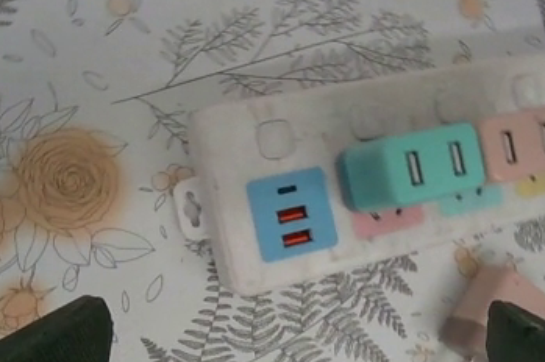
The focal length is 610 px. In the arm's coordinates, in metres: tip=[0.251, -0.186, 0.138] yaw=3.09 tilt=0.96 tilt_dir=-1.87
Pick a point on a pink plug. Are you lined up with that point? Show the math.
Pink plug: pixel (523, 144)
Where the gripper would land, going straight down: (204, 288)
Error right in the image ≈ 0.108 m
Error up in the image ≈ 0.058 m
Image right, in the arm's axes = (cos(yaw), sin(yaw)) = (cos(3.09), sin(3.09)) = (-0.999, 0.052)
Image up, in the arm's axes = (-sin(yaw), cos(yaw)) = (-0.052, -0.999)
Move = error right × image right + error up × image up = 0.108 × (-0.999, 0.052) + 0.058 × (-0.052, -0.999) = (-0.111, -0.052) m
Target = tip + move = (0.251, -0.186) + (-0.111, -0.052) = (0.140, -0.238) m
Distance to move = √((-0.111)² + (-0.052)²) = 0.123 m
Lined up (within 0.02 m)? 0.123 ≥ 0.02, so no
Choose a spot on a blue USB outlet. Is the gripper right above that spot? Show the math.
Blue USB outlet: pixel (292, 214)
Where the gripper would land, going straight down: (204, 288)
Error right in the image ≈ 0.030 m
Error up in the image ≈ 0.032 m
Image right, in the arm's axes = (cos(yaw), sin(yaw)) = (cos(3.09), sin(3.09)) = (-0.999, 0.052)
Image up, in the arm's axes = (-sin(yaw), cos(yaw)) = (-0.052, -0.999)
Move = error right × image right + error up × image up = 0.030 × (-0.999, 0.052) + 0.032 × (-0.052, -0.999) = (-0.032, -0.030) m
Target = tip + move = (0.251, -0.186) + (-0.032, -0.030) = (0.219, -0.216) m
Distance to move = √((-0.032)² + (-0.030)²) = 0.044 m
Lined up (within 0.02 m)? 0.044 ≥ 0.02, so no
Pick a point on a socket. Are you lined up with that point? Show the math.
Socket: pixel (266, 194)
Where the gripper would land, going straight down: (204, 288)
Error right in the image ≈ 0.019 m
Error up in the image ≈ 0.040 m
Image right, in the arm's axes = (cos(yaw), sin(yaw)) = (cos(3.09), sin(3.09)) = (-0.999, 0.052)
Image up, in the arm's axes = (-sin(yaw), cos(yaw)) = (-0.052, -0.999)
Move = error right × image right + error up × image up = 0.019 × (-0.999, 0.052) + 0.040 × (-0.052, -0.999) = (-0.021, -0.039) m
Target = tip + move = (0.251, -0.186) + (-0.021, -0.039) = (0.230, -0.225) m
Distance to move = √((-0.021)² + (-0.039)²) = 0.044 m
Lined up (within 0.02 m)? 0.044 ≥ 0.02, so no
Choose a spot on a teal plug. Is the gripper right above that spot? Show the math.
Teal plug: pixel (414, 167)
Where the gripper would land, going straight down: (204, 288)
Error right in the image ≈ 0.061 m
Error up in the image ≈ 0.046 m
Image right, in the arm's axes = (cos(yaw), sin(yaw)) = (cos(3.09), sin(3.09)) = (-0.999, 0.052)
Image up, in the arm's axes = (-sin(yaw), cos(yaw)) = (-0.052, -0.999)
Move = error right × image right + error up × image up = 0.061 × (-0.999, 0.052) + 0.046 × (-0.052, -0.999) = (-0.063, -0.043) m
Target = tip + move = (0.251, -0.186) + (-0.063, -0.043) = (0.188, -0.229) m
Distance to move = √((-0.063)² + (-0.043)²) = 0.076 m
Lined up (within 0.02 m)? 0.076 ≥ 0.02, so no
